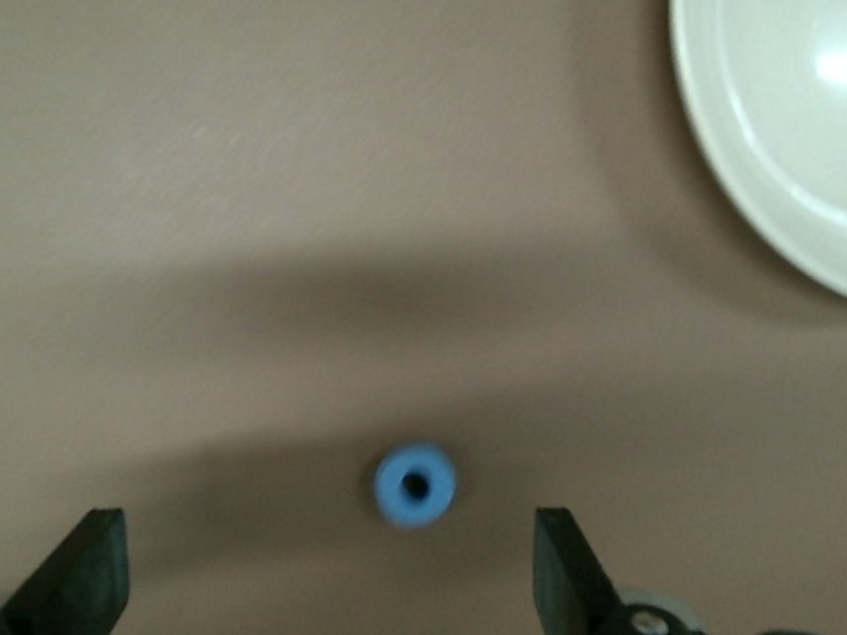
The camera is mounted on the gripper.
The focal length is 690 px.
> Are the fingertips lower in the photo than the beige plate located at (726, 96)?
yes
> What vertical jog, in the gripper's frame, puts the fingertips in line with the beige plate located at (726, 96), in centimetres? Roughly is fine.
up: 11 cm
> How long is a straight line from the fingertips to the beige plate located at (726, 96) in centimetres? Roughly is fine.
18 cm
